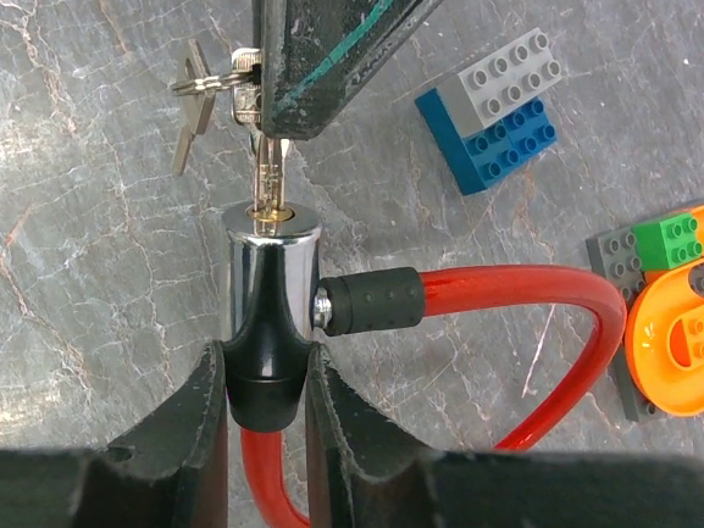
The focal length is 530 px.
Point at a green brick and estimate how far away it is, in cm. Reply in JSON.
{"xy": [669, 246], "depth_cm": 33.4}
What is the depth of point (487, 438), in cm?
31.5
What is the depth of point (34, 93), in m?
0.233
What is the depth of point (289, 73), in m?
0.107
